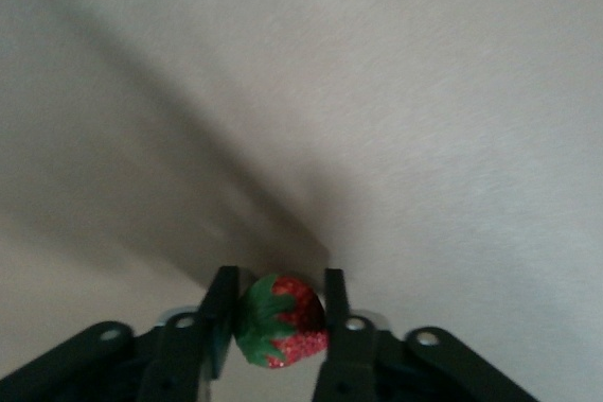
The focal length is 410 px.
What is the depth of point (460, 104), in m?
0.142
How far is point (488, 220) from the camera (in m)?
0.153
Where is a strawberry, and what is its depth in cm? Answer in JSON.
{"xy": [279, 321], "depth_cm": 13.2}
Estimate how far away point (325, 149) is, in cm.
14.5
